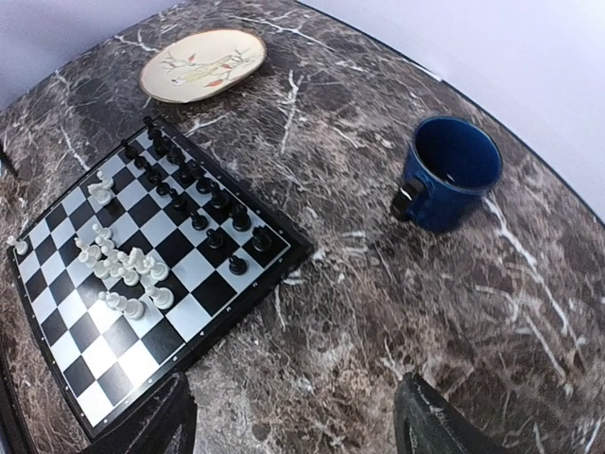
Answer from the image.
**Question:** Please tell me whether the surface at (x=371, y=82) or the surface at (x=11, y=267) is farther from the camera.
1. the surface at (x=371, y=82)
2. the surface at (x=11, y=267)
**Answer:** 1

**Question:** Please tell me the depth of the surface at (x=93, y=68) as seen from the camera.
1. 521 millimetres
2. 1339 millimetres
3. 835 millimetres
4. 325 millimetres
**Answer:** 1

**Question:** Estimate the distance from the camera to the surface at (x=432, y=219).
1. 289 millimetres
2. 193 millimetres
3. 129 millimetres
**Answer:** 1

**Question:** Along the viewing direction, how far away is the surface at (x=478, y=171)?
1. 83 millimetres
2. 280 millimetres
3. 153 millimetres
**Answer:** 2

